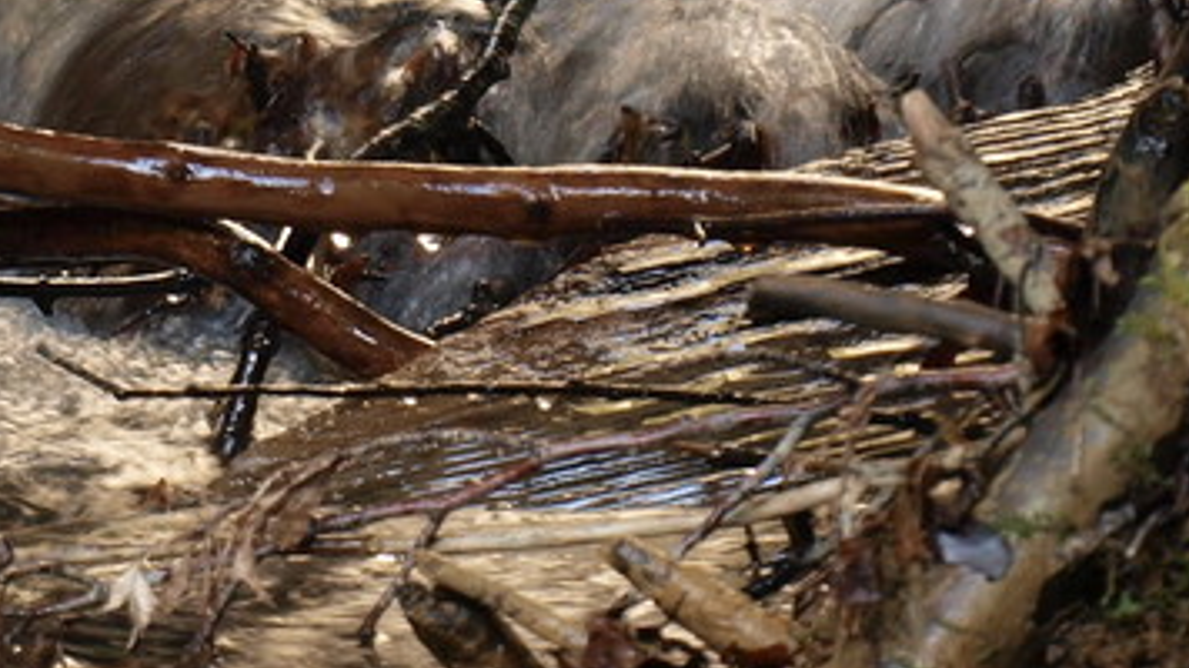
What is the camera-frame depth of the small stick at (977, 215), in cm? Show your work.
Opposite edges: (907, 91), (1063, 308)
True span across the view: about 23.7 cm
Span in pixels = sqrt((1063 - 907)^2 + (308 - 91)^2) = 267 px
Focal length: about 2540 px
Depth = focal length * true span / span in pixels = 2540 * 23.7 / 267 = 225.5 cm
